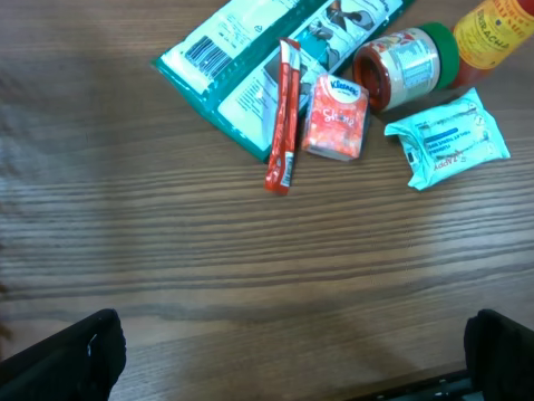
<question>For horizontal alignment with the stationary gripper, must the green packet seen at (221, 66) be moved to the left?
1. No
2. Yes</question>
<answer>1.</answer>
<question>Pretend the robot grabs the green packet and brings it to the green lid. Does the gripper carry it left or right in the frame?
1. right
2. left</question>
<answer>1.</answer>
<question>Would 180 millimetres of travel straight ahead put the fingertips further forward than the green lid?
1. Yes
2. No</question>
<answer>2.</answer>
